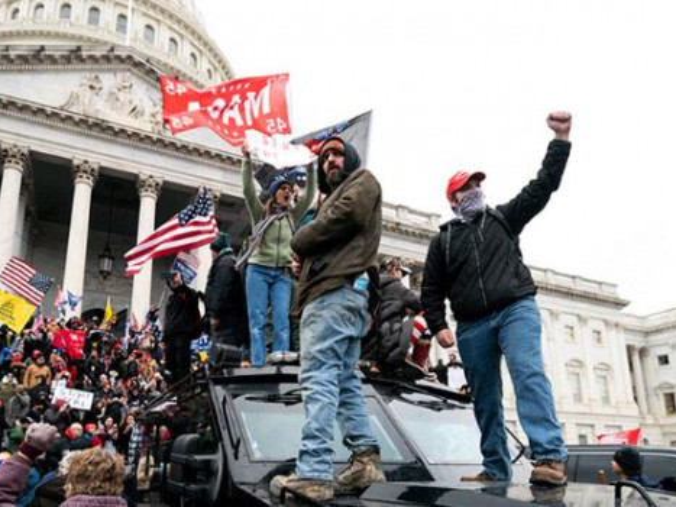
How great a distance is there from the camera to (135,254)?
11541 millimetres

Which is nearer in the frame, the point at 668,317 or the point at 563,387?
the point at 563,387

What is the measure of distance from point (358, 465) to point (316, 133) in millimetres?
7215

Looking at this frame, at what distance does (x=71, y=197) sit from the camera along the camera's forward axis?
1277 inches

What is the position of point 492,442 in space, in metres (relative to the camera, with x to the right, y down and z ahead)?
(0.90, 1.10, 3.56)

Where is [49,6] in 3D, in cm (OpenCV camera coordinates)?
(-2410, -2067, 4868)

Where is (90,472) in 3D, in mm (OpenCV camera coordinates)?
(-1367, 1212, 3228)

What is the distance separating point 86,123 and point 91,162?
1.88m

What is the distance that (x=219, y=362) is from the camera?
4361 mm

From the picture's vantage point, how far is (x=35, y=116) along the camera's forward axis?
26.1 metres

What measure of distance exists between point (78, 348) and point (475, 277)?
15477mm

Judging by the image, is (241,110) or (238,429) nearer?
(238,429)

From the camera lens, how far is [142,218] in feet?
88.8

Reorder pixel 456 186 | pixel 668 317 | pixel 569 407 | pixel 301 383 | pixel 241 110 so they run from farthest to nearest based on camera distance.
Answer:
pixel 668 317 > pixel 569 407 > pixel 241 110 > pixel 456 186 > pixel 301 383

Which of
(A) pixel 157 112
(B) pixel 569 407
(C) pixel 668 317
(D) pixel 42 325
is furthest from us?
(C) pixel 668 317

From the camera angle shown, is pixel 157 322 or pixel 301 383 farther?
pixel 157 322

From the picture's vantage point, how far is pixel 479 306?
3.82 metres

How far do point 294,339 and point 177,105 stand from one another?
7.57 metres

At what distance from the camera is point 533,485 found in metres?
2.95

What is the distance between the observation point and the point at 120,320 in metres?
29.7

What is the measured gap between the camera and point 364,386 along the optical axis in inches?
160

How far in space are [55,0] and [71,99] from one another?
28235 millimetres

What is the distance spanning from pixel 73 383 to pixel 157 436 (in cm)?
1162
